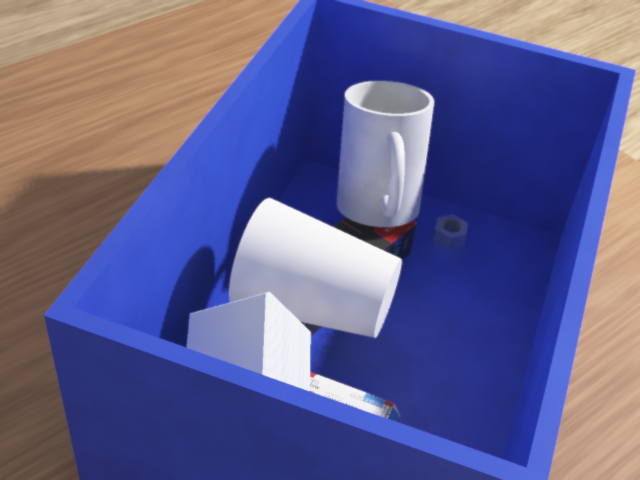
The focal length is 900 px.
Which object has the greater depth, the mug at (383, 147) or the nut at (452, 226)? Tell me briefly.
=> The nut is more distant.
Which object has the greater depth, the cup at (314, 271) or the surface at (84, 375)? Tell me briefly.
=> The cup at (314, 271) is more distant.
Which object has the greater depth, the surface at (617, 44) or the surface at (145, 345)? Tell me briefly.
=> The surface at (617, 44) is more distant.
Which object has the greater depth, the surface at (528, 309) or the surface at (265, 434)? Tell me briefly.
=> The surface at (528, 309) is more distant.
Which object has the greater depth, the surface at (360, 431) or the surface at (143, 318)? Tell me briefly.
=> The surface at (143, 318) is more distant.
